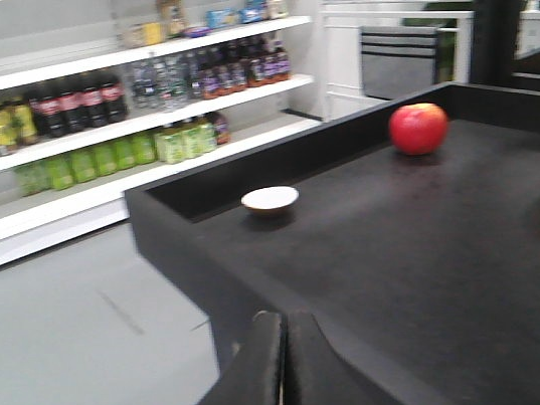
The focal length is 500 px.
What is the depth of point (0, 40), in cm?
223.4
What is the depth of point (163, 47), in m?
2.36
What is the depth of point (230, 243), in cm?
68.1
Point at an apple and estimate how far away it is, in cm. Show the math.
Position in the image: (418, 126)
Opposite edges: (389, 128), (446, 128)
Apparent span = 446 − 389 = 57 px
Physical span ≈ 9.7 cm
Depth = focal length × physical span ÷ apparent span = 500 × 9.7 ÷ 57 = 85.1 cm
